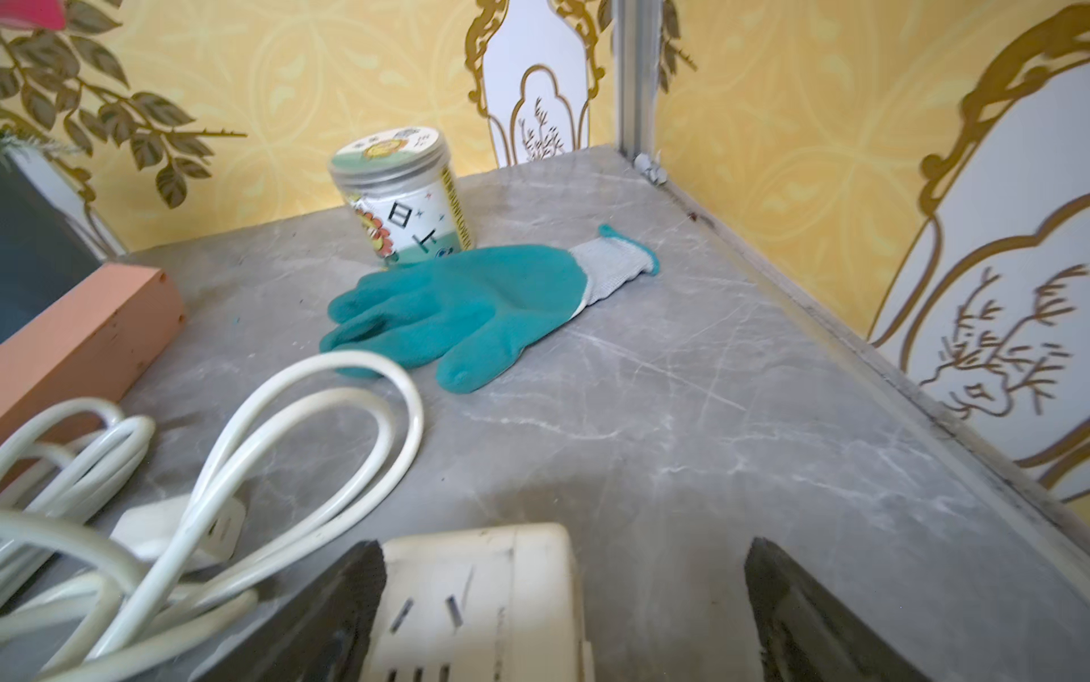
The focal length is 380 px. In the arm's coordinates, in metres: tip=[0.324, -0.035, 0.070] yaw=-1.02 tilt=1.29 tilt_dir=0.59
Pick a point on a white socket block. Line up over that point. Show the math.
White socket block: at (478, 595)
Going straight down, the gripper lands at: (561, 577)
Offset right in the picture ≈ -0.022 m
Offset up in the picture ≈ -0.004 m
Picture right, in the arm's axes = (cos(yaw), sin(yaw)) = (cos(-1.02), sin(-1.02)) = (0.523, -0.852)
Picture up, in the arm's axes = (-sin(yaw), cos(yaw)) = (0.852, 0.523)
Move = offset right × picture right + offset up × picture up = -0.022 × (0.523, -0.852) + (-0.004) × (0.852, 0.523) = (-0.015, 0.017) m
Goal = tip + move = (0.324, -0.035) + (-0.015, 0.017) = (0.309, -0.018) m
Distance to move = √((-0.015)² + 0.017²) = 0.023 m
Already lined up (within 0.02 m)? 0.023 ≥ 0.02, so no
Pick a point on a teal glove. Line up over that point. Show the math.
Teal glove: at (472, 308)
Going straight down, the gripper lands at: (561, 577)
Offset right in the picture ≈ -0.061 m
Offset up in the picture ≈ 0.161 m
Picture right, in the arm's axes = (cos(yaw), sin(yaw)) = (cos(-1.02), sin(-1.02)) = (0.523, -0.852)
Picture up, in the arm's axes = (-sin(yaw), cos(yaw)) = (0.852, 0.523)
Move = offset right × picture right + offset up × picture up = -0.061 × (0.523, -0.852) + 0.161 × (0.852, 0.523) = (0.105, 0.136) m
Goal = tip + move = (0.324, -0.035) + (0.105, 0.136) = (0.429, 0.101) m
Distance to move = √(0.105² + 0.136²) = 0.172 m
Already lined up (within 0.02 m)? 0.172 ≥ 0.02, so no
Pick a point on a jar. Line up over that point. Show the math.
Jar: at (401, 194)
Going straight down, the gripper lands at: (561, 577)
Offset right in the picture ≈ -0.108 m
Offset up in the picture ≈ 0.221 m
Picture right, in the arm's axes = (cos(yaw), sin(yaw)) = (cos(-1.02), sin(-1.02)) = (0.523, -0.852)
Picture up, in the arm's axes = (-sin(yaw), cos(yaw)) = (0.852, 0.523)
Move = offset right × picture right + offset up × picture up = -0.108 × (0.523, -0.852) + 0.221 × (0.852, 0.523) = (0.132, 0.208) m
Goal = tip + move = (0.324, -0.035) + (0.132, 0.208) = (0.456, 0.173) m
Distance to move = √(0.132² + 0.208²) = 0.246 m
Already lined up (within 0.02 m)? 0.246 ≥ 0.02, so no
